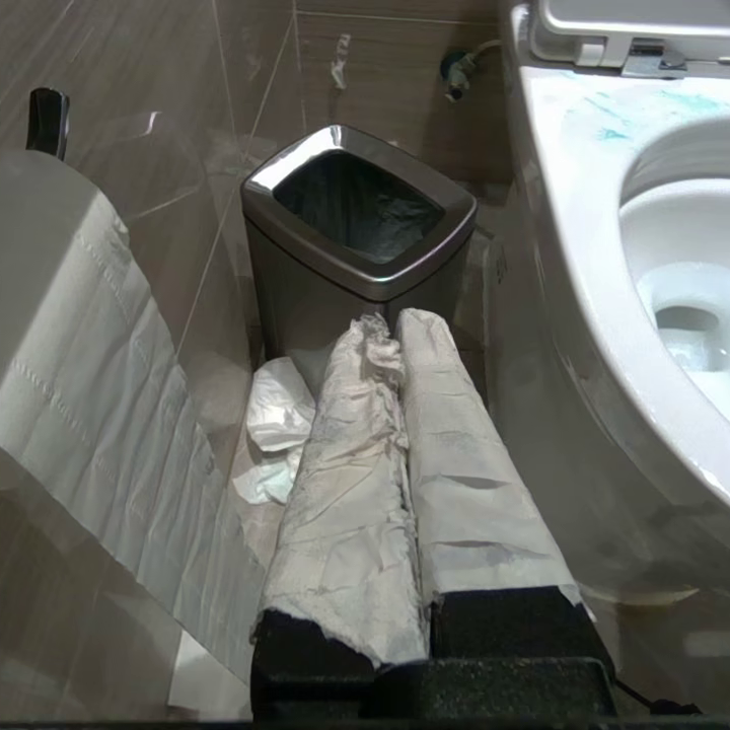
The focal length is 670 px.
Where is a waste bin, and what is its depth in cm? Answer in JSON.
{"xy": [359, 221], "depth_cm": 79.6}
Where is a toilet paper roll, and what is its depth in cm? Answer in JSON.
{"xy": [12, 353], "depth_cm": 19.6}
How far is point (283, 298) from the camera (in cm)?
76.0
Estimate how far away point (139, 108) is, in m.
0.476
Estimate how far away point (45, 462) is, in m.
0.208
